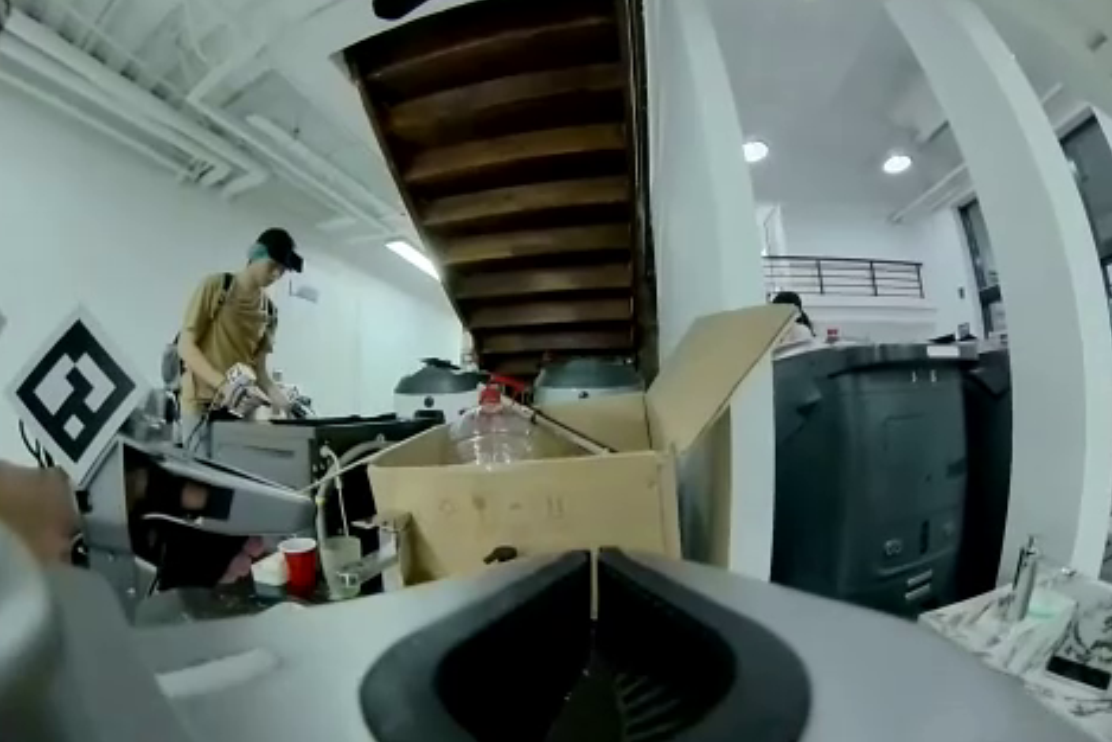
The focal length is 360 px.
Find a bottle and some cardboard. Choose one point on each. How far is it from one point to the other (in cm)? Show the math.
Bottle: at (487, 437), depth ~ 87.8 cm
Cardboard: at (567, 501), depth ~ 49.8 cm
Gap across the image ~ 22.9 cm
Depth gap = 87.8 - 49.8 = 38.0 cm
Total distance = sqrt(gap across the image**2 + depth gap**2) = sqrt(22.9**2 + 38.0**2) = 44.4 cm
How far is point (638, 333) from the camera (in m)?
2.517
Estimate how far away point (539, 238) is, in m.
1.987
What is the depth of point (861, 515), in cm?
68.8
